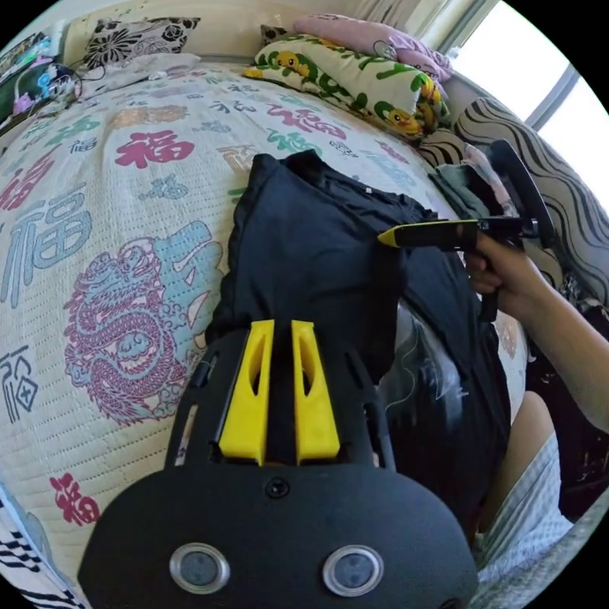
1. Point <258, 140> farther than point <441, 332> by?
A: 0.07 meters B: 0.11 meters
A
2. Tell which is farther away: point <295, 178> or point <444, 187>.
A: point <444, 187> B: point <295, 178>
A
3. What's the distance to point <121, 275> from the camera position?
A: 0.45 meters B: 0.26 meters C: 0.15 meters
C
4. how far away is point <124, 290> from the camera in this shot
A: 0.14 meters B: 0.07 meters
A
5. Is it more than 0.07 meters from the camera to point <198, 299>?
A: No B: Yes
B
